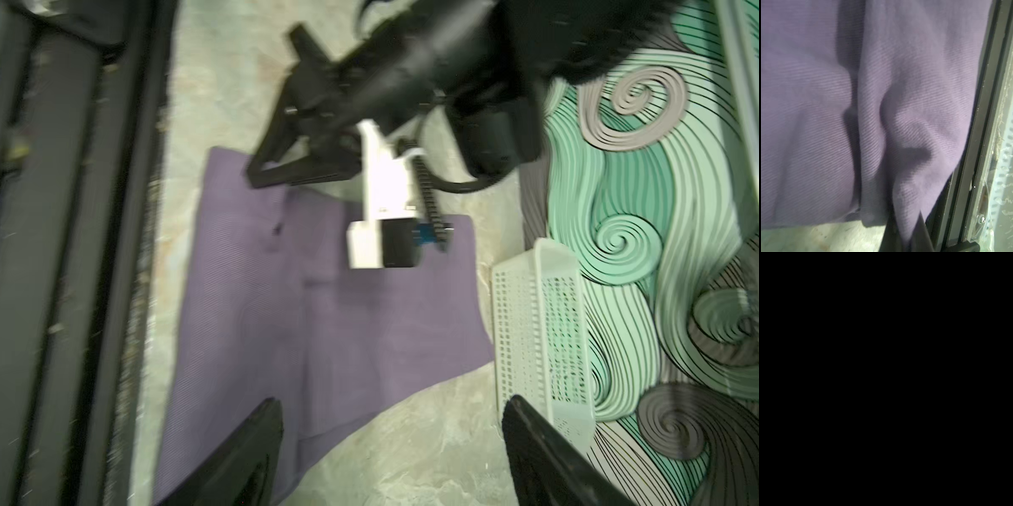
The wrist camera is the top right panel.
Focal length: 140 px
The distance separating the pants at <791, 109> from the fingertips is 8.5 centimeters.
